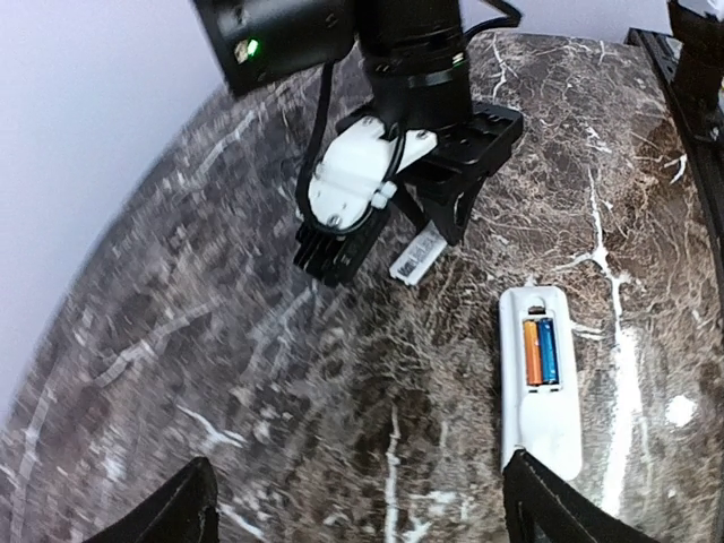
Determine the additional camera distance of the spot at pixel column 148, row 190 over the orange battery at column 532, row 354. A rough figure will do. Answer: Around 265 mm, I think.
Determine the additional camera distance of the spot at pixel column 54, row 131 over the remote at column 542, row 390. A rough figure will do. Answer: Around 194 mm, I think.
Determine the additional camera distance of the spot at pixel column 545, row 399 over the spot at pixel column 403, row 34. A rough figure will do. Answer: Around 45 mm, I think.
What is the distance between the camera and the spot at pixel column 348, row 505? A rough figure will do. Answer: I'd estimate 220 mm.
